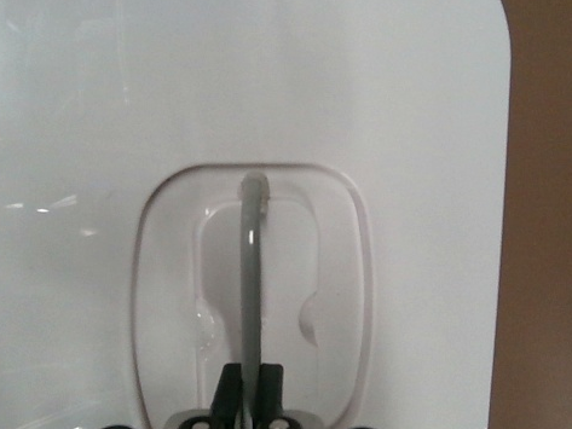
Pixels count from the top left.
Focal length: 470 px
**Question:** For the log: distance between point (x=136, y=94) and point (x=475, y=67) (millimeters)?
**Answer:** It's about 134 millimeters.

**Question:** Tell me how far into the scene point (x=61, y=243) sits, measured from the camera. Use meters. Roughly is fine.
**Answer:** I'd say 0.17 meters.

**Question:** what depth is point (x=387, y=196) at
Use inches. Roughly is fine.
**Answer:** Close to 8 inches.

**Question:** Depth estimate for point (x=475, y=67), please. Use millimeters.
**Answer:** It's about 192 millimeters away.

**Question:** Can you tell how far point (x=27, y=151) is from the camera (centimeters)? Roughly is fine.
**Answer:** I'd estimate 16 centimeters.

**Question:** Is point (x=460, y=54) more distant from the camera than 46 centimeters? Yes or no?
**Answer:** No

